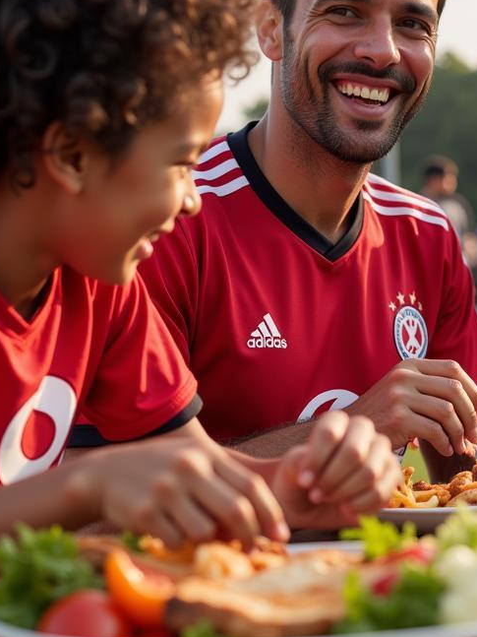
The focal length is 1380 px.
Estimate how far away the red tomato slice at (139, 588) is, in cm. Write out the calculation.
Edges: (104, 573), (166, 610)
Actual size ~ 7.3 cm
Size in pixels = sqrt((166 - 104)**2 + (610 - 573)**2) = 72 px
Distance = focal length * actual size / size in pixels = 1380 * 7.3 / 72 = 139.9 cm
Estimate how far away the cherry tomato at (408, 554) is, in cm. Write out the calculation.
Edges: (383, 559), (432, 558)
Actual size ~ 5.3 cm
Size in pixels = sqrt((432 - 383)**2 + (559 - 558)**2) = 49 px
Distance = focal length * actual size / size in pixels = 1380 * 5.3 / 49 = 149.3 cm
